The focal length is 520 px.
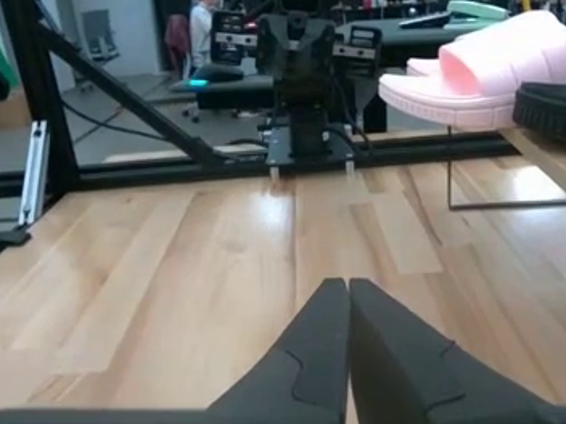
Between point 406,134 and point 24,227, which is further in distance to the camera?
point 406,134

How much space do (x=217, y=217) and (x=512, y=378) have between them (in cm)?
38.5

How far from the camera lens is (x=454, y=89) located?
0.364m

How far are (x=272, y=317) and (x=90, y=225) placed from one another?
1.055 feet

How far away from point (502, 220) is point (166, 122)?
0.457 meters

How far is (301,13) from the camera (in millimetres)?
563

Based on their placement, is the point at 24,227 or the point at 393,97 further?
the point at 24,227

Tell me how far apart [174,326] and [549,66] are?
33.7cm

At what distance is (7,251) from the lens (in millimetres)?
598

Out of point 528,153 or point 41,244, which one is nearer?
point 528,153

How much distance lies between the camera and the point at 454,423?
54 mm

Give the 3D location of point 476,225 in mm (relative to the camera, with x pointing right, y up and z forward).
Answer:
(204, -14, 538)

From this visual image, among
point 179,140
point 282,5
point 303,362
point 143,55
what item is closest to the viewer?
point 303,362

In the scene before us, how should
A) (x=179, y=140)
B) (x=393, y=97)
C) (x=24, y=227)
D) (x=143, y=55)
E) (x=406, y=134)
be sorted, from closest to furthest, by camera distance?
(x=393, y=97)
(x=24, y=227)
(x=179, y=140)
(x=406, y=134)
(x=143, y=55)

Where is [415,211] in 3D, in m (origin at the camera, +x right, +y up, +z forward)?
(0.152, 0.001, 0.589)

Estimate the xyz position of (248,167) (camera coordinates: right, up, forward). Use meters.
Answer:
(-0.049, 0.064, 0.755)

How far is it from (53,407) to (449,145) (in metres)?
0.600

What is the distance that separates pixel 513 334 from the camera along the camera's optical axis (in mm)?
371

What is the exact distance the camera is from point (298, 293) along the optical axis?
45.6cm

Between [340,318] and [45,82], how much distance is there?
28.82 inches

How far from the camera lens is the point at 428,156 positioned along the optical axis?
74.2 centimetres

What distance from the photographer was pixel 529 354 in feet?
1.148

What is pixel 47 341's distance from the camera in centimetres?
42.6
